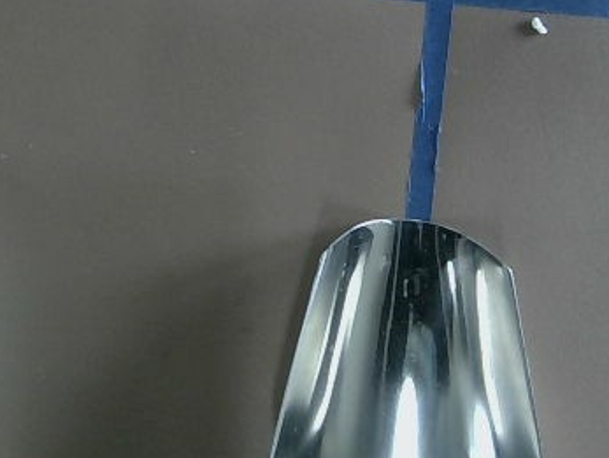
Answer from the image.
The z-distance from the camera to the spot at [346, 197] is 31.3 centimetres.
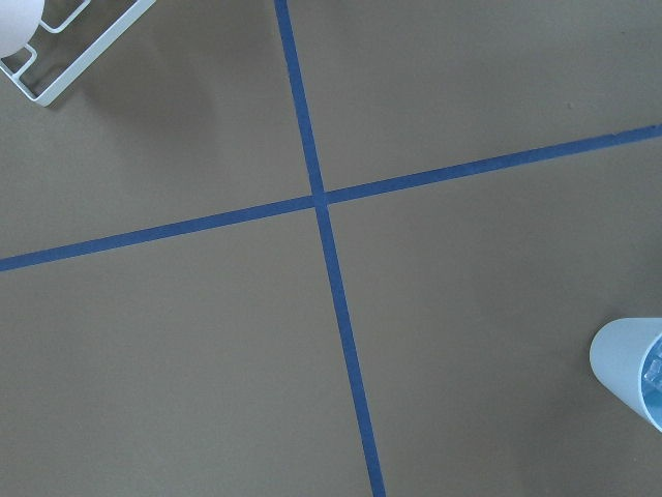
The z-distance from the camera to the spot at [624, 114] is 37.1 centimetres.
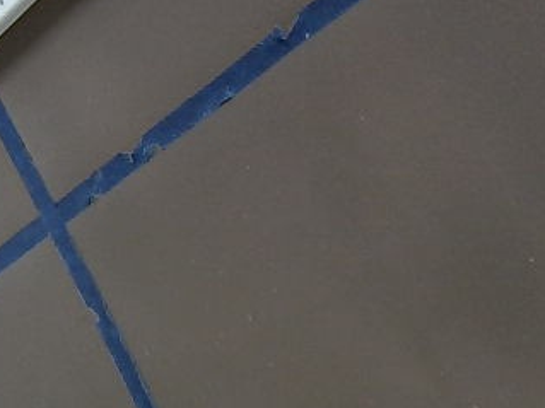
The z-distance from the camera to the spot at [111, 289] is 32.4 centimetres.
